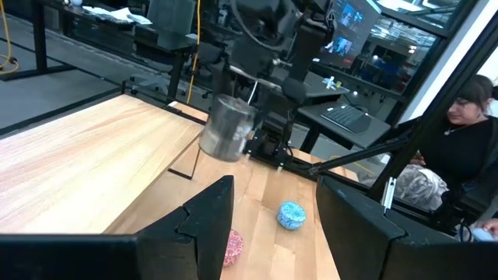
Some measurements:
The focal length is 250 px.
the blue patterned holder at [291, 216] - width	6.1 cm.
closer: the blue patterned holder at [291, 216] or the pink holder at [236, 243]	The pink holder.
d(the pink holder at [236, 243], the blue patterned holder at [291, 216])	16.4 cm.
